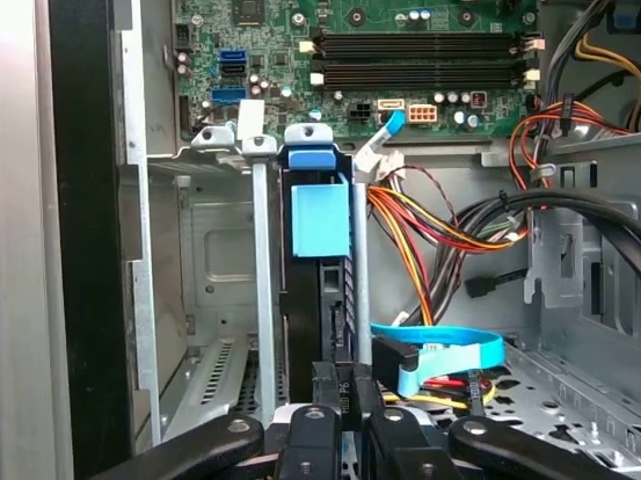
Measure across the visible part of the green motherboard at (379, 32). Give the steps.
Physical size ~ 23.4 cm
Edges: (176, 32), (529, 32)
Apparent size = 529 - 176 = 353 px
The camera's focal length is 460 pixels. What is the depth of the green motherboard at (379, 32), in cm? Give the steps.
Depth = focal length * physical size / apparent size = 460 * 23.4 / 353 = 30.5 cm
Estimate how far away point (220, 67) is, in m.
0.296
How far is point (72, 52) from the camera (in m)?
0.144
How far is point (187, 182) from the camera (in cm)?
31.6
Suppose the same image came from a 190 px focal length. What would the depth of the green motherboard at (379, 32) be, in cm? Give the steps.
Depth = focal length * physical size / apparent size = 190 * 23.4 / 353 = 12.6 cm
